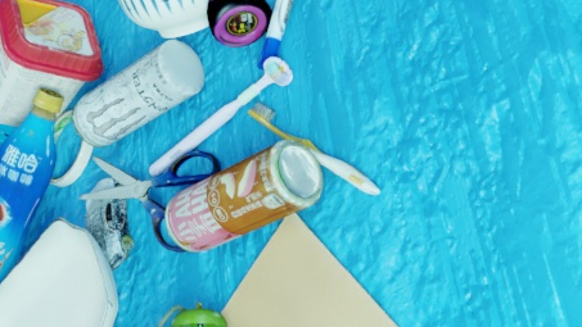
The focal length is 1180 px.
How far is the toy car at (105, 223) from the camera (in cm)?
117.3
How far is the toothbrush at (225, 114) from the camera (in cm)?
108.9
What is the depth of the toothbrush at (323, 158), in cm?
97.7
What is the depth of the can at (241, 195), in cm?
98.7
